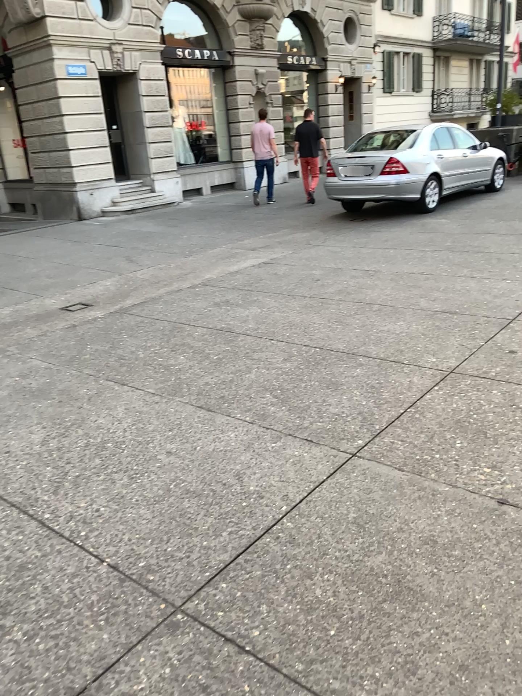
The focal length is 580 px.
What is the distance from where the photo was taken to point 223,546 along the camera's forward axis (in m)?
2.19

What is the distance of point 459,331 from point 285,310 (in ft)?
4.94

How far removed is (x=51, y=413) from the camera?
345 cm

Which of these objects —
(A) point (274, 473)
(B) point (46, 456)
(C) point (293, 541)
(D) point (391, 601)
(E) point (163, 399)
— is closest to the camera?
(D) point (391, 601)

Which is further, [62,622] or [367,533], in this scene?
[367,533]

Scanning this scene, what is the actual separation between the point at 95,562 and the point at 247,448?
94 centimetres

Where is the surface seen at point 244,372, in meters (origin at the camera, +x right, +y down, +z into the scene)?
(-0.11, 0.17, 3.78)

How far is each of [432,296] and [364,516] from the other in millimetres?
3069

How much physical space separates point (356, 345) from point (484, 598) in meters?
2.36

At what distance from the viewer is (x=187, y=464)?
9.07 ft

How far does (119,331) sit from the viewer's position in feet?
15.8

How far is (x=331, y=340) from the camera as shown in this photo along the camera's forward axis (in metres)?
4.20

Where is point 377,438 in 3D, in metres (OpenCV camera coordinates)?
(0.56, 0.45, 2.82)

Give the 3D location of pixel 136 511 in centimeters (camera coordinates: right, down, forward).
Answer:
(-53, 70, 245)

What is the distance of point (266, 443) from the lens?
114 inches

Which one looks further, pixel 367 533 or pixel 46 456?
pixel 46 456

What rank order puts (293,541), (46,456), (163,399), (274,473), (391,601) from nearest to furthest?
(391,601) → (293,541) → (274,473) → (46,456) → (163,399)

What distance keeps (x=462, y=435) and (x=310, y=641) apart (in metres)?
1.40

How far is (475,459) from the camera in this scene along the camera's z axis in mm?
2580

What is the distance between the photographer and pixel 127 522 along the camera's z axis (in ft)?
7.82

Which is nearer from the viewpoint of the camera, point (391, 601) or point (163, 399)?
point (391, 601)

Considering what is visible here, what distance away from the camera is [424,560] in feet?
6.65

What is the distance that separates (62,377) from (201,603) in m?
2.42
